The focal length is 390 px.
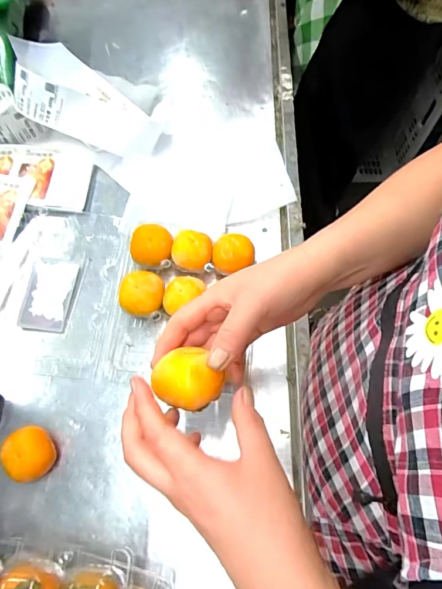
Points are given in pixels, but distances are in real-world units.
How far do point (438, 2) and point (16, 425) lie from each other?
80.9cm

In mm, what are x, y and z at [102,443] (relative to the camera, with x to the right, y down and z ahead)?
(-137, 172, 451)

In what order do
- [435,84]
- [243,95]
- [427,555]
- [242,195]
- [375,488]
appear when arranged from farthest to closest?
[435,84] > [243,95] > [242,195] > [375,488] > [427,555]

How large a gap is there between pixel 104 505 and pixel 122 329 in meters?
0.20

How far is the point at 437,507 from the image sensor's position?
165mm

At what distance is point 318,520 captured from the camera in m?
0.35

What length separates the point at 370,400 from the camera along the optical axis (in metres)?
0.28

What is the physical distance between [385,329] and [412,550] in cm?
15.4

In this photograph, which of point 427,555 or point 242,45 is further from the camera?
point 242,45

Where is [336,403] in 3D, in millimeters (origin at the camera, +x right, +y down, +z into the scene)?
(97, 91, 329)

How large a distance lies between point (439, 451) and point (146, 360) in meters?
0.37

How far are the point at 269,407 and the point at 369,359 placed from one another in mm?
327

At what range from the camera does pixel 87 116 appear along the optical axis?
0.58m

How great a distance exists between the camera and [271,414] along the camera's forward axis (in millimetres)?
597

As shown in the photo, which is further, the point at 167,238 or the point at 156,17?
the point at 156,17

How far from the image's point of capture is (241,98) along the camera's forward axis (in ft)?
2.18

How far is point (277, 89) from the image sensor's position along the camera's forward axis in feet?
2.14

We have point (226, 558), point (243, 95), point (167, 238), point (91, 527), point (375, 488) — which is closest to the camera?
point (226, 558)

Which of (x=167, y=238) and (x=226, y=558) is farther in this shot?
(x=167, y=238)

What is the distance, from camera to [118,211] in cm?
59.1

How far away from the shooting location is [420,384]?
7.57 inches

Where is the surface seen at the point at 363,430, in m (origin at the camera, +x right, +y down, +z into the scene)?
(0.103, 0.098, 0.282)

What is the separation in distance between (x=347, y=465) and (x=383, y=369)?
3.27 inches
